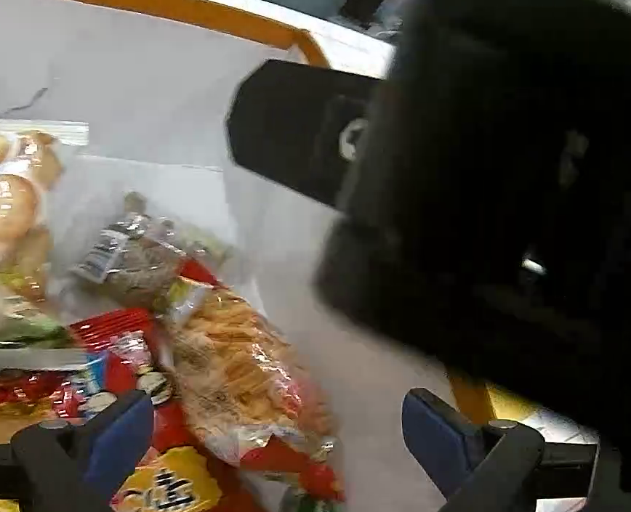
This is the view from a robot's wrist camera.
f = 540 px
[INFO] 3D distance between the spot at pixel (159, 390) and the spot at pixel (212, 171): 6.4 inches
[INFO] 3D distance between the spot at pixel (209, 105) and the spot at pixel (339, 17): 63.8 inches
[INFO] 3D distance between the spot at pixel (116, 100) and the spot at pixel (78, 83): 0.9 inches
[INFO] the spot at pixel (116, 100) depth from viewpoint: 10.3 inches
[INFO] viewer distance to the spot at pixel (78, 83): 9.7 inches
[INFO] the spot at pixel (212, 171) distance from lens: 12.8 inches
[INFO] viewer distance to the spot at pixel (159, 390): 7.8 inches
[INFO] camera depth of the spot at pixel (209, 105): 11.3 inches
